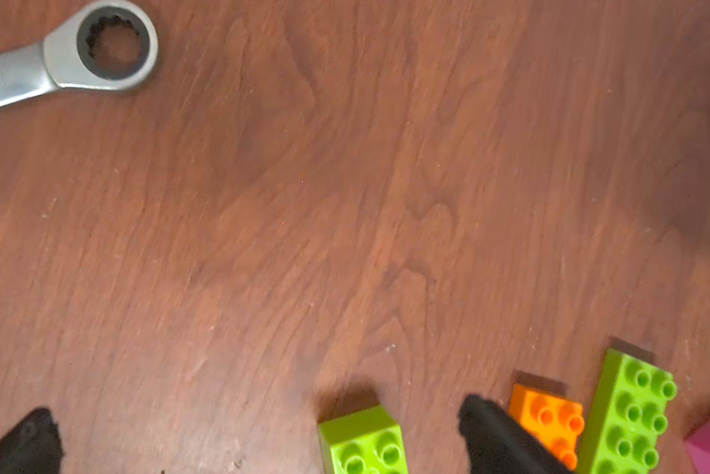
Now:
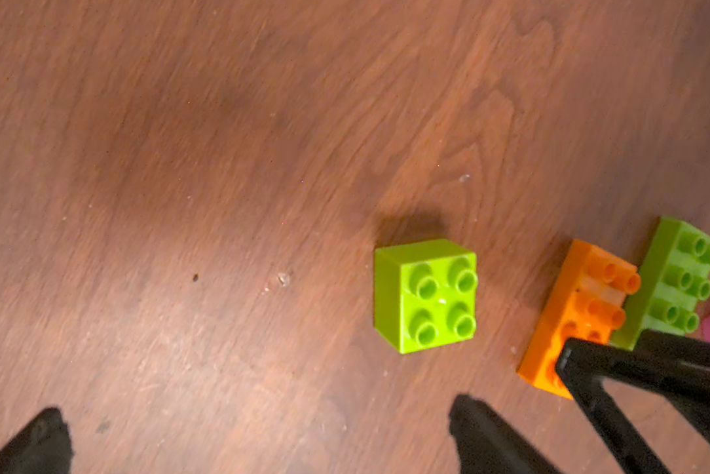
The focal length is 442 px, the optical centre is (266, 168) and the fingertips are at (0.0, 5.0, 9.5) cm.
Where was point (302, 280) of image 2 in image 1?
[255, 461]
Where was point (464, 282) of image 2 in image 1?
[388, 455]
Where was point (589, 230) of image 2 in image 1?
[529, 372]
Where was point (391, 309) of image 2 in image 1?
out of view
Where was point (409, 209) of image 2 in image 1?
[344, 384]
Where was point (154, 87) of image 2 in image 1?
[115, 326]
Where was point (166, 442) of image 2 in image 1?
out of view
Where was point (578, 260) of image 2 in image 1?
[518, 406]
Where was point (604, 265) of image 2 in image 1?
[544, 409]
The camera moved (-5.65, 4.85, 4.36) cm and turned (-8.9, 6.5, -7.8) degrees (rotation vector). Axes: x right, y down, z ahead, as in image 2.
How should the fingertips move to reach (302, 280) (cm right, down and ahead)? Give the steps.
Match in image 1: (255, 461)
Lens distortion: small
With the camera's turn undone = (255, 461) rotated by (8.9, -6.5, 7.8) degrees = (175, 367)
Parallax in x = 175 - 302 = -127 px
Pixels from centre = 175 - 266 = -91 px
Depth = (focal length × move right - pixels from centre × move ahead) / parallax = (442 × (-5.65) - (-91) × 4.36) / (-127) = (-2497.3 - (-396.76)) / (-127) = -2100.54 / (-127) = 16.5 cm
Right of the camera ≈ 1.3 cm
Down from the camera ≈ 3.9 cm
From the fingertips = (right, down, depth) - fingertips = (1.3, 3.9, 16.5) - (0.0, 5.0, 9.5) = (1.3, -1.1, 7.0) cm
Would closing now pinch that exact spot? no
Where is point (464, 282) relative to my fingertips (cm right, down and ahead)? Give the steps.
Match in image 1: (388, 455)
Lens distortion: small
With the camera's turn undone = (388, 455) rotated by (8.9, -6.5, 7.8) degrees = (296, 371)
Parallax in x = 296 - 464 = -168 px
Pixels from centre = 296 - 266 = 30 px
Depth = (focal length × move right - pixels from centre × move ahead) / parallax = (442 × (-5.65) - 30 × 4.36) / (-168) = (-2497.3 - 130.8) / (-168) = -2628.1 / (-168) = 15.6 cm
Right of the camera ≈ 7.0 cm
Down from the camera ≈ 3.8 cm
From the fingertips = (right, down, depth) - fingertips = (7.0, 3.8, 15.6) - (0.0, 5.0, 9.5) = (7.0, -1.2, 6.1) cm
Would closing now pinch that exact spot? no
